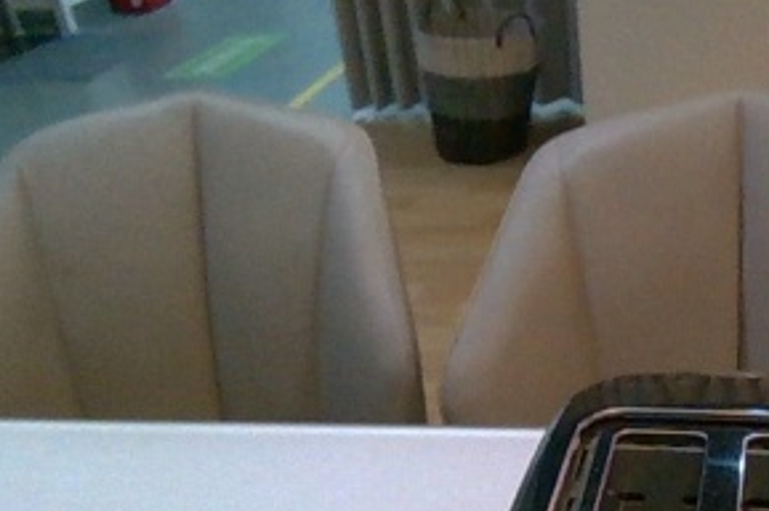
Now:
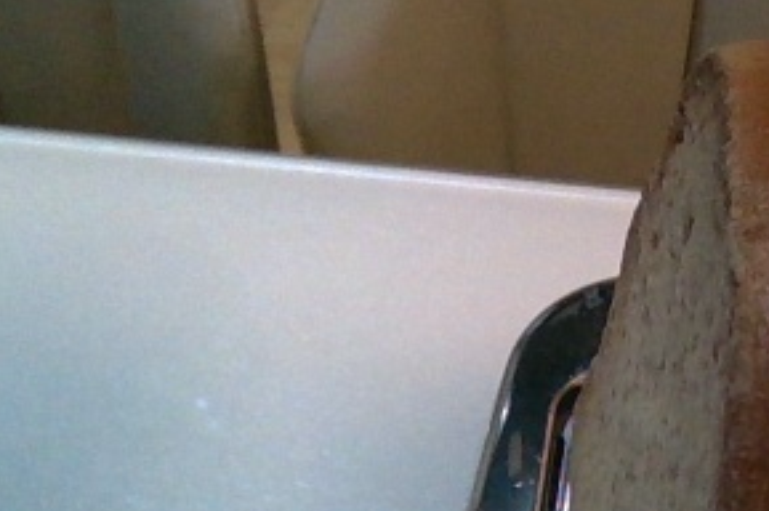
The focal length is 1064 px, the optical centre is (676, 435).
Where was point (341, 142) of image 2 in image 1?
[473, 419]
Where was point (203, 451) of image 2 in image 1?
out of view
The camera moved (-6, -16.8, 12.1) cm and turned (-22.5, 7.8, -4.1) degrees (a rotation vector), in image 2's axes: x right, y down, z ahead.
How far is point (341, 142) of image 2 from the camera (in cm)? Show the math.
Same point in image 1: (473, 419)
Lens distortion: small
Corrected for the turn = (473, 419) rotated by (22.5, -7.8, 4.1) degrees = (307, -58)
Shift in y = -58 - 142 = -200 px
Pixels from centre = -58 - 435 = -493 px
Depth = (focal length * move down - pixels from centre * move ahead) / shift = (1064 * (-16.8) - (-493) * 12.1) / (-200) = (-17875.2 - (-5965.3)) / (-200) = -11909.9 / (-200) = 59.5 cm
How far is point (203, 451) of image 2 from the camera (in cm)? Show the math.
Same point in image 1: out of view, so can't triangulate
Estimated depth ≈ 47.0 cm
